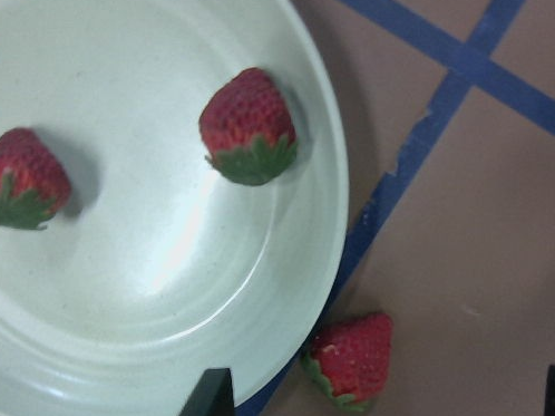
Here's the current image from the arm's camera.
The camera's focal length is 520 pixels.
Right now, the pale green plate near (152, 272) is 10 centimeters from the gripper tips.
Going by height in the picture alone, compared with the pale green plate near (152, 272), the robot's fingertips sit lower.
